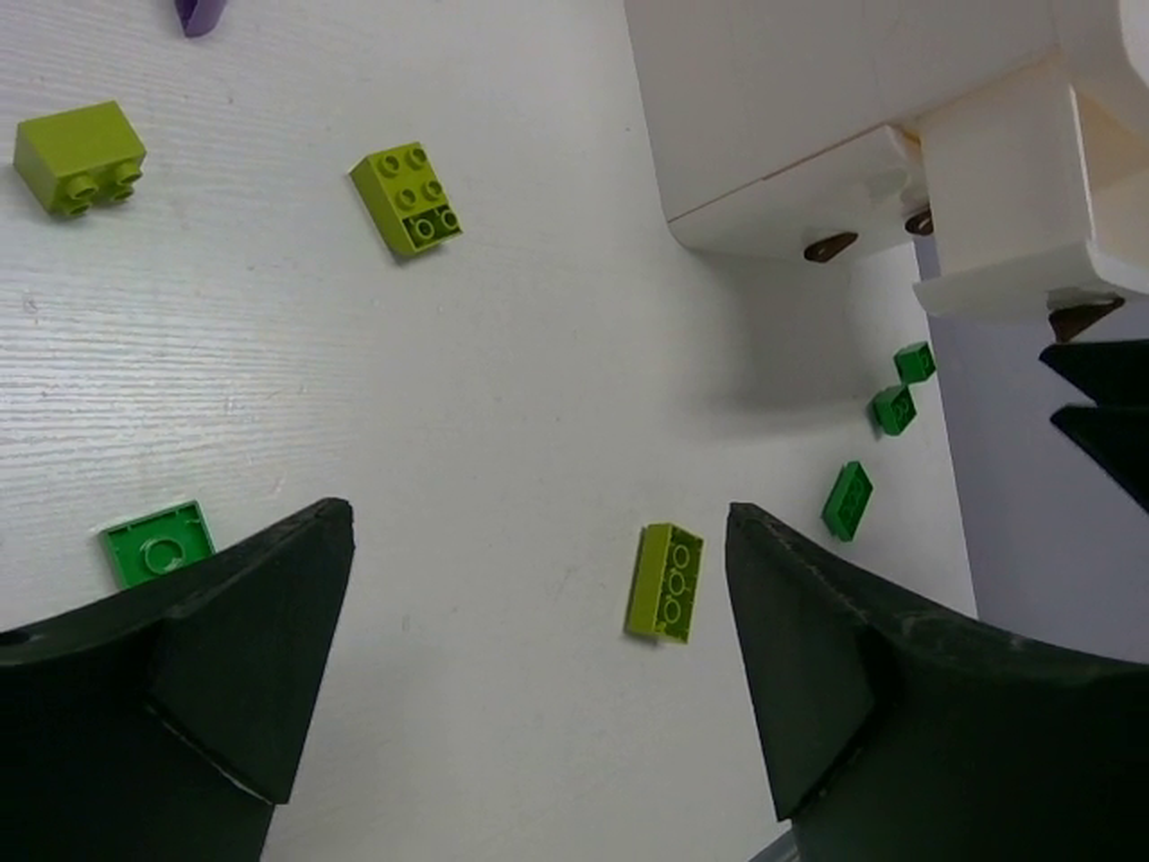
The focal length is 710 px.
Q1. Estimate the physical length of the yellow-green brick at (665, 593) from the picture. In centimeters, please. Round it. Number only.
A1. 6

Q2. Distance between the yellow-green brick at (665, 593) and the green lego at (78, 157) please
In centimeters, please. Round it. Number only.
A2. 34

Q3. depth from camera for the yellow-green brick at (665, 593)
In centimeters, please. Round it. Number only.
A3. 41

